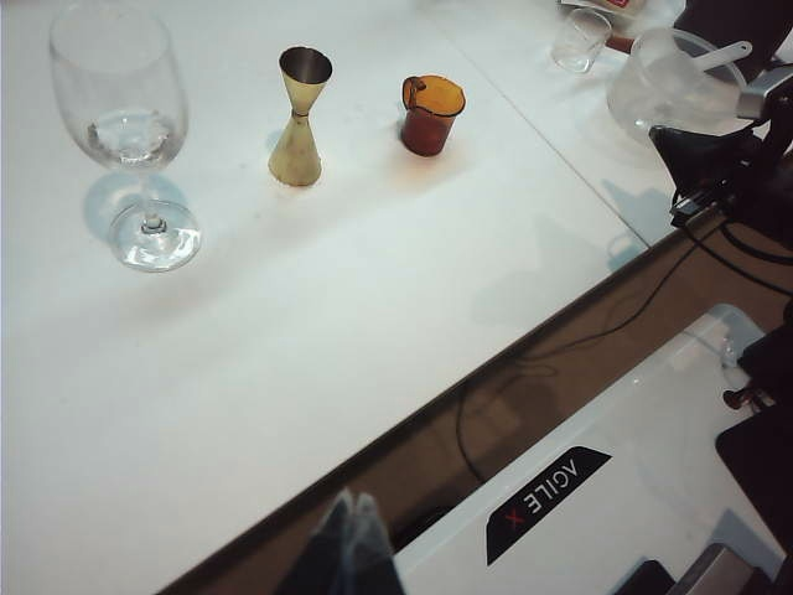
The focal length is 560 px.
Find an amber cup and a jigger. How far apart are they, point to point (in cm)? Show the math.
Amber cup: at (434, 99), depth ≈ 60.1 cm
Jigger: at (306, 68), depth ≈ 47.4 cm
Gap in the image plane ≈ 11.5 cm
Depth gap = 60.1 - 47.4 = 12.7 cm
Total distance = √(gap in the image plane² + depth gap²) = √(11.5² + 12.7²) = 17.1 cm
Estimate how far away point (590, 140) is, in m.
0.696
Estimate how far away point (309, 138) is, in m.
0.529
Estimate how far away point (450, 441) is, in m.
1.224
